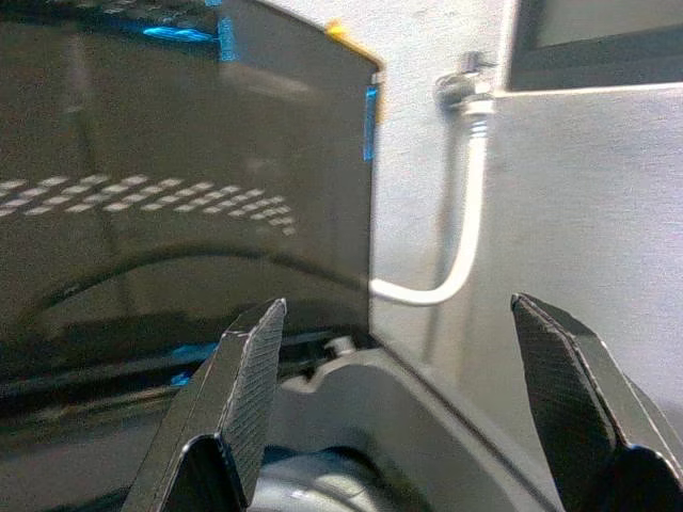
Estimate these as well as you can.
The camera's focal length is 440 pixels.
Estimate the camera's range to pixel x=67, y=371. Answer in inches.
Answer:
12.0 in
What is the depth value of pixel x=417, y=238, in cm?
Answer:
64.9 cm
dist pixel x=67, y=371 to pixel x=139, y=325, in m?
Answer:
0.056 m
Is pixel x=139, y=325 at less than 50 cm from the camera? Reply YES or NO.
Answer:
YES
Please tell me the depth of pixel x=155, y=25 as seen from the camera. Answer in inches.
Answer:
10.6 in
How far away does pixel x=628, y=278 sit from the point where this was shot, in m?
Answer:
0.531 m
